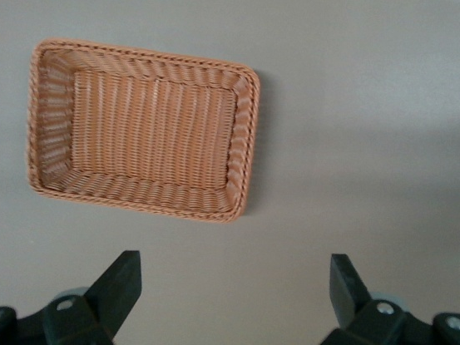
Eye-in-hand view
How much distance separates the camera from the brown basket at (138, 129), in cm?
The camera is 54.7 centimeters from the brown basket at (138, 129).
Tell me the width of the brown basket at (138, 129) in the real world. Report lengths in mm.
245 millimeters or so.
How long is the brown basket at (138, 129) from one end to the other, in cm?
It comes to about 34.6 centimeters.
